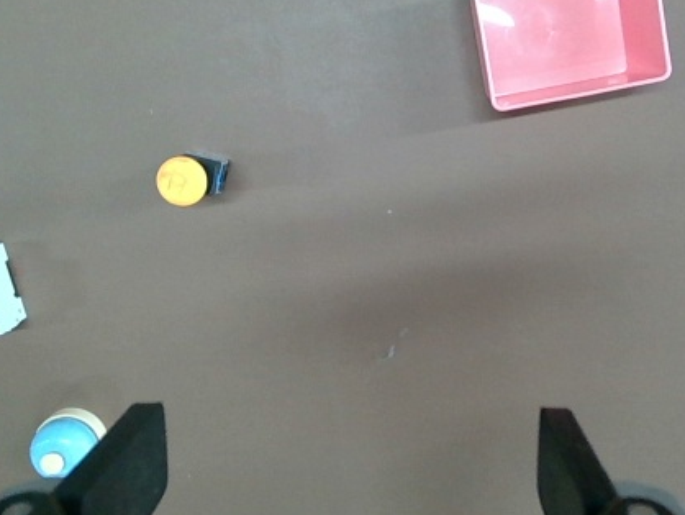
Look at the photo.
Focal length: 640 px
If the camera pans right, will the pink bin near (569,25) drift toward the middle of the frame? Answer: yes
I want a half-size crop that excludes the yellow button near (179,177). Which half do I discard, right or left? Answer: left
